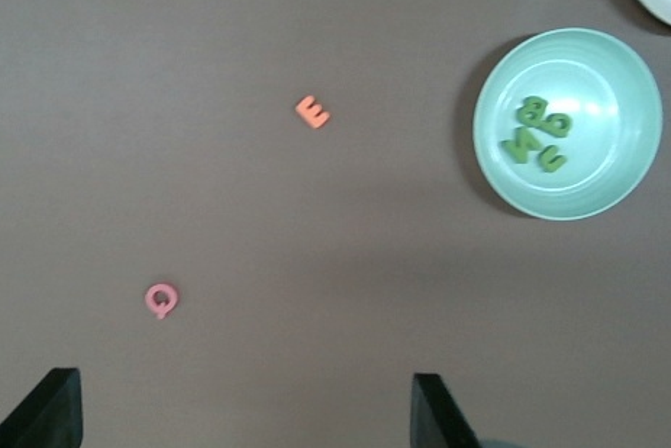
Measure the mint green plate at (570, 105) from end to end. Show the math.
Physical size: about 19.7 cm
Endpoints: (568, 29), (568, 219)
Size in the image = 219 - 29 = 190 px
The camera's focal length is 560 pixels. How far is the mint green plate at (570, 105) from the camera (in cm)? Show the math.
Depth = focal length * physical size / size in the image = 560 * 19.7 / 190 = 58.1 cm
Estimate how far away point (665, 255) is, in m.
0.626
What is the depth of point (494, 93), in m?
0.587
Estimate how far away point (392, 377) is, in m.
0.631
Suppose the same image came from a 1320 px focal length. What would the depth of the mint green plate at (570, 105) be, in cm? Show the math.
Depth = focal length * physical size / size in the image = 1320 * 19.7 / 190 = 136.9 cm
